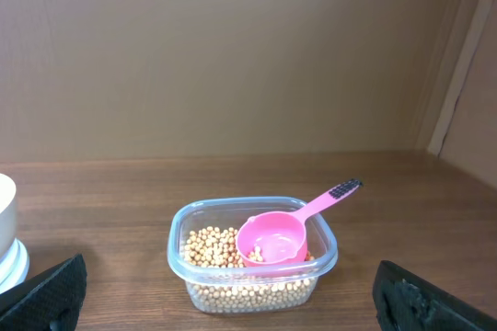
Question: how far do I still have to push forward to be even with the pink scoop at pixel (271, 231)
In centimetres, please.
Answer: 20.4 centimetres

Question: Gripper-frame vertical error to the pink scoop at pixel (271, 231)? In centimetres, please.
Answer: Down 13.7 centimetres

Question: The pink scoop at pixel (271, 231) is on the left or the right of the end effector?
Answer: Right

